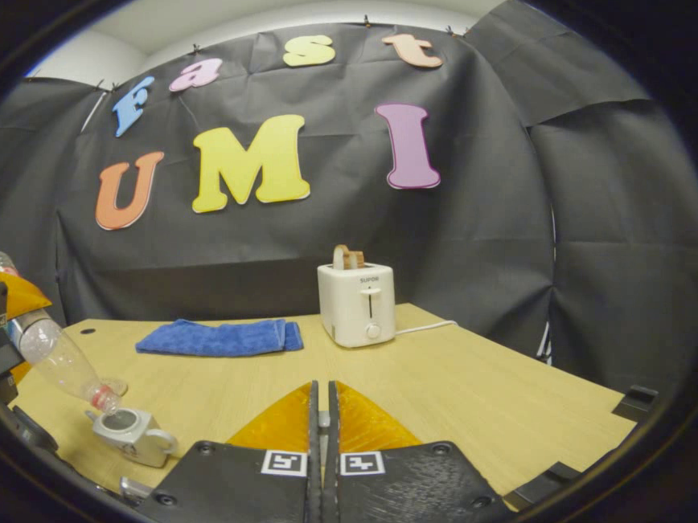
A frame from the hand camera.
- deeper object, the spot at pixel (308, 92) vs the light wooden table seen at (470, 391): the spot at pixel (308, 92)
